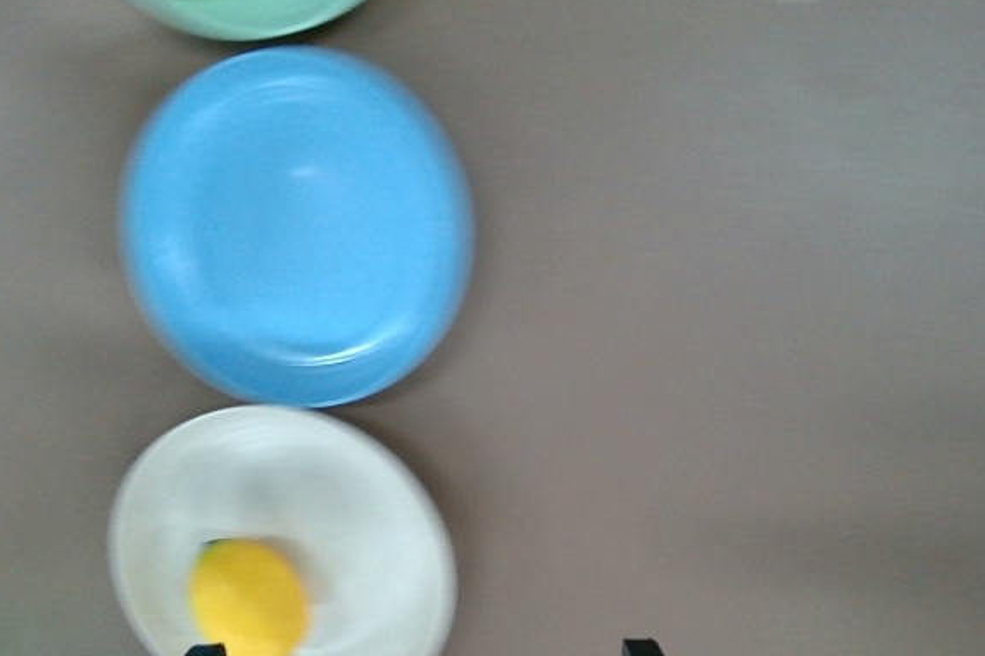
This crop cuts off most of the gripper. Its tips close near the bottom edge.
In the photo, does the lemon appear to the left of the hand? yes
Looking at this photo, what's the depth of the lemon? 15.7 inches
